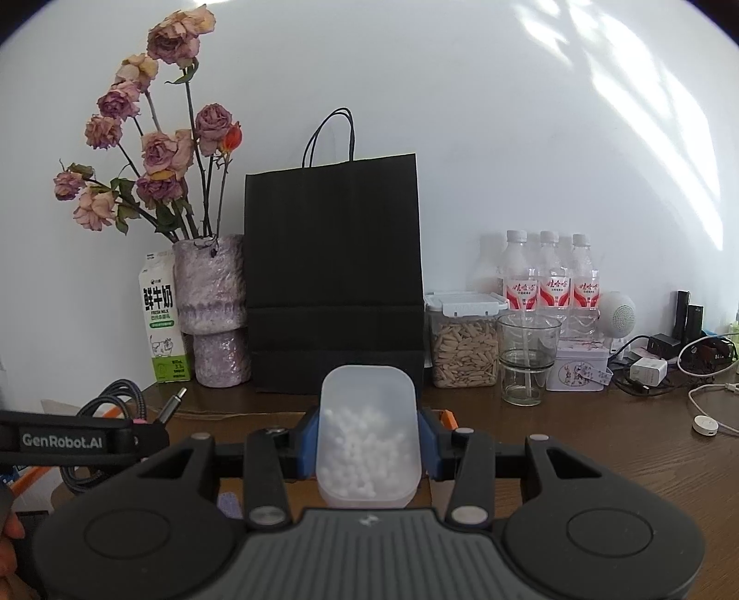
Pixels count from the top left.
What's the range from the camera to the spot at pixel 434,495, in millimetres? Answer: 249 millimetres.
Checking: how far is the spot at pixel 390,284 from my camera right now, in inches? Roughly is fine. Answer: 17 inches.
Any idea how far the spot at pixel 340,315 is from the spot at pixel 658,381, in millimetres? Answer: 499 millimetres.
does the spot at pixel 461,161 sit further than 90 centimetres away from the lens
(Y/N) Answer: N.
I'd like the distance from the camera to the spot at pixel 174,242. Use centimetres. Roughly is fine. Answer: 47 centimetres.
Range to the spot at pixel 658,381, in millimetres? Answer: 384 millimetres.
